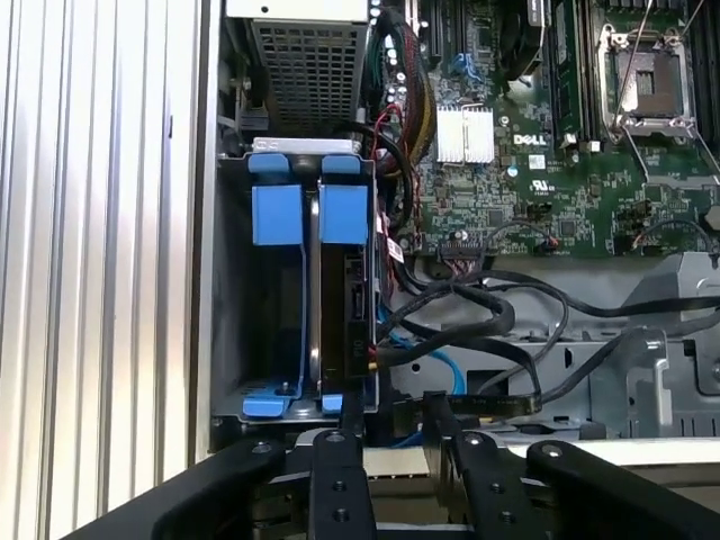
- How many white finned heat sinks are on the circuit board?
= There is one white finned heat sink.
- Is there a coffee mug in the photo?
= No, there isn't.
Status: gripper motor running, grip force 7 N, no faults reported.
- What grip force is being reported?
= The reported grip force is 7 N.
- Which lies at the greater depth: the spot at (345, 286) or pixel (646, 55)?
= pixel (646, 55)
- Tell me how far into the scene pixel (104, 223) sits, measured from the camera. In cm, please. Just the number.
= 34.2
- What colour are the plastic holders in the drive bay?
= The plastic holders are blue.
